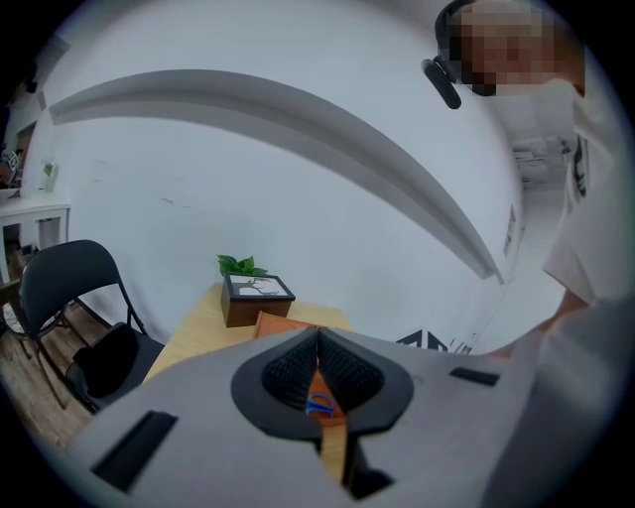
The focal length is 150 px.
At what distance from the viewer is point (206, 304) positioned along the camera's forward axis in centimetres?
41.8

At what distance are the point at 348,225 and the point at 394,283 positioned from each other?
0.445 metres

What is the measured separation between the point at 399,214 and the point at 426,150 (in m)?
0.328

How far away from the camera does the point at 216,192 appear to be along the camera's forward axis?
0.498 meters

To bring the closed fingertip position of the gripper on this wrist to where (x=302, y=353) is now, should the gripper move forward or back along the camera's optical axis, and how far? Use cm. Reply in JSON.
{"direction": "back", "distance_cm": 2.8}

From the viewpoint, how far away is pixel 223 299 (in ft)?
1.362

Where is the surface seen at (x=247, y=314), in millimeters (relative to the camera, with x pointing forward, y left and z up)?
(392, 205, -173)

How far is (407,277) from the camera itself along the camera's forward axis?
2.657 ft

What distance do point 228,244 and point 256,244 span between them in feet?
0.383

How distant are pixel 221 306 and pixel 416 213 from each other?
3.220 feet

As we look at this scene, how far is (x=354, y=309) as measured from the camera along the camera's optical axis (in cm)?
77.5

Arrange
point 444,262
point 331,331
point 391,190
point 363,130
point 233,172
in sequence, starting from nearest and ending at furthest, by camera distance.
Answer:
point 331,331, point 363,130, point 233,172, point 391,190, point 444,262

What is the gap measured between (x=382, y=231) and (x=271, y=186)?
1.783 feet

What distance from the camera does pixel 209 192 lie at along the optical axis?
49.2 centimetres

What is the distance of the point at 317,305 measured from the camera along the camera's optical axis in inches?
28.01

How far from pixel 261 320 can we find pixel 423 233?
90.5 cm

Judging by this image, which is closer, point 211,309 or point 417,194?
point 211,309

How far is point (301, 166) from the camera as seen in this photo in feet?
1.785

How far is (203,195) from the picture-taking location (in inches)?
19.22

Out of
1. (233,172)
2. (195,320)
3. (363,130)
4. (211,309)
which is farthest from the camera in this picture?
(233,172)

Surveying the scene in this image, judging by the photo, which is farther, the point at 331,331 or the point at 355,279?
the point at 355,279

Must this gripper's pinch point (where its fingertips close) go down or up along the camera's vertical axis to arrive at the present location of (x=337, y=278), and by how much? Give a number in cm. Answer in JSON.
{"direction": "down", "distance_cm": 6.1}

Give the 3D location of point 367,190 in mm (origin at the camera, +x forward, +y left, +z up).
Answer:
(627, -221, 287)

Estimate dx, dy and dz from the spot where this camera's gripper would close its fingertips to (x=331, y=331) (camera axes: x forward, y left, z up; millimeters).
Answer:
(-10, -2, -2)

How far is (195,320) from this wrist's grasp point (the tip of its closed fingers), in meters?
0.444

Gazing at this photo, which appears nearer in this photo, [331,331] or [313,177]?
[331,331]

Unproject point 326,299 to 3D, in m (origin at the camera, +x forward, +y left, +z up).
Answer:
(0.719, -0.041, -0.221)
